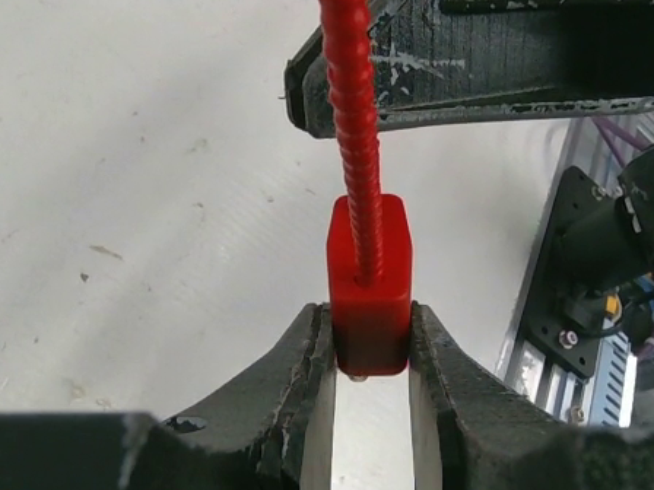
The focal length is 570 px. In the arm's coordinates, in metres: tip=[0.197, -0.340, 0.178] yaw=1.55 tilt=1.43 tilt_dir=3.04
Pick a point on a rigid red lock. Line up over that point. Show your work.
Rigid red lock: pixel (371, 315)
Spot straight below the gripper: (200, 433)
Error right in the picture: about -0.012 m (measured parallel to the ground, though from here the point appears right of the landing spot)
Error up in the picture: about -0.009 m (measured parallel to the ground, though from here the point appears above the landing spot)
Picture right, in the arm's axes = (cos(yaw), sin(yaw)) = (cos(1.55), sin(1.55)) = (0.021, 1.000)
Picture up, in the arm's axes = (-sin(yaw), cos(yaw)) = (-1.000, 0.021)
Move = error right * picture right + error up * picture up = -0.012 * (0.021, 1.000) + (-0.009) * (-1.000, 0.021) = (0.009, -0.012) m
Target = tip + move = (0.197, -0.340) + (0.009, -0.012) = (0.206, -0.352) m
Distance to move = sqrt(0.009^2 + (-0.012)^2) = 0.015 m
Already lined up (within 0.02 m)? 0.015 < 0.02, so yes
